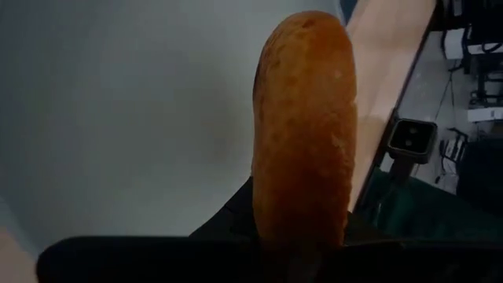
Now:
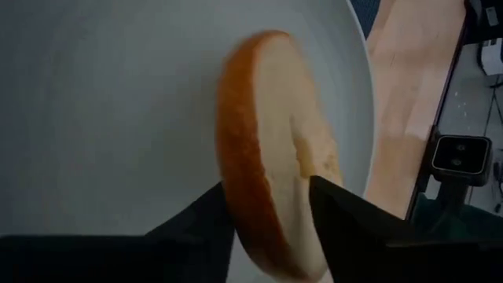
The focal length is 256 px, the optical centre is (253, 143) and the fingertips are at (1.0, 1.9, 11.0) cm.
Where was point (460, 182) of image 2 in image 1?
[409, 160]
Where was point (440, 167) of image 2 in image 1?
[395, 147]
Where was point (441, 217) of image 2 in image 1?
[390, 189]
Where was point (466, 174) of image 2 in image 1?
[414, 153]
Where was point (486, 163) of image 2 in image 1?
[431, 146]
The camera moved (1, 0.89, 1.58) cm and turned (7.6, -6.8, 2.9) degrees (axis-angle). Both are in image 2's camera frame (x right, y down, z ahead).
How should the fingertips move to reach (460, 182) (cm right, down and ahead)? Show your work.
Same point in image 1: (409, 160)
Lens distortion: small
Corrected for the turn = (409, 160) rotated by (-7.6, 6.8, -2.9) degrees = (459, 188)
Parallax in y = 188 − 182 = 6 px, too small to triangulate
Estimated depth ≈ 26.4 cm
Right of the camera ≈ 21.8 cm
Down from the camera ≈ 4.1 cm
From the fingertips = (right, down, depth) − fingertips = (21.8, 4.1, 26.4) − (1.0, 1.9, 11.0) = (20.8, 2.2, 15.4) cm
If I closed now, would that point be between the fingertips? no
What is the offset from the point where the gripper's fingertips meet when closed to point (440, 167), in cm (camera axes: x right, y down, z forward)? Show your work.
Same point in image 1: (395, 147)
Lens distortion: small
Corrected for the turn = (395, 147) rotated by (-7.6, 6.8, -2.9) degrees = (440, 174)
Parallax in y = 174 − 167 = 7 px, too small to triangulate
Estimated depth ≈ 27.6 cm
Right of the camera ≈ 20.5 cm
Down from the camera ≈ 2.6 cm
From the fingertips = (right, down, depth) − fingertips = (20.5, 2.6, 27.6) − (1.0, 1.9, 11.0) = (19.5, 0.7, 16.6) cm
If I closed now, would that point be between the fingertips? no
